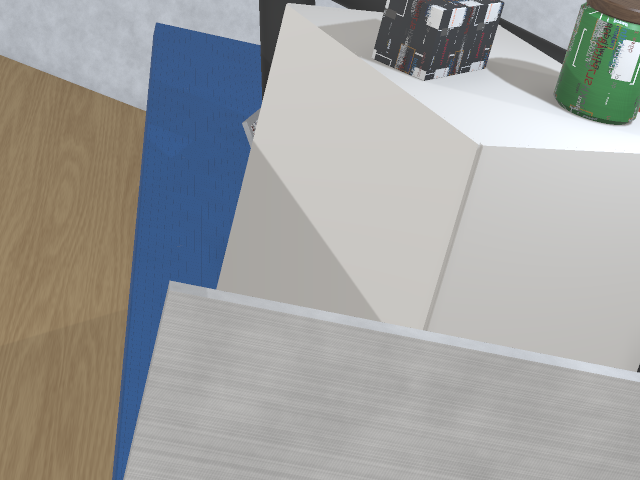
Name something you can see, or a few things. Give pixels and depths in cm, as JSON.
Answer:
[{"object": "box", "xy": [437, 36], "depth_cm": 168.8}]

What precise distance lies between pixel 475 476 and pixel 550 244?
26.4 cm

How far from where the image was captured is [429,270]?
1.618 m

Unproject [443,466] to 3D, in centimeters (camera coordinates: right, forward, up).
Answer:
(11.2, 151.3, -20.5)

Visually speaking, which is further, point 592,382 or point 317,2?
point 317,2

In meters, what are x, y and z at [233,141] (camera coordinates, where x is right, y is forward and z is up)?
(-0.149, 2.880, 0.170)

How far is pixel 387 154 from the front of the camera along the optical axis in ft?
5.516

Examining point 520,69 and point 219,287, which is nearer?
point 520,69

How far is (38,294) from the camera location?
4234 millimetres

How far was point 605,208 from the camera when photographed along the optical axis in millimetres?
1667

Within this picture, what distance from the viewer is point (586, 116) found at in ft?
5.650

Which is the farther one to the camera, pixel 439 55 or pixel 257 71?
pixel 257 71

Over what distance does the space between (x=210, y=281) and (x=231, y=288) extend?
14.65 inches

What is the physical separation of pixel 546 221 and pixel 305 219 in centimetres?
29.8

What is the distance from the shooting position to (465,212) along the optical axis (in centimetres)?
157.9

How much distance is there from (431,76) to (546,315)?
27.1cm

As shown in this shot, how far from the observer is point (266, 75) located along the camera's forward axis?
2.284m

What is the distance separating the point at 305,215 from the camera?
1815 mm
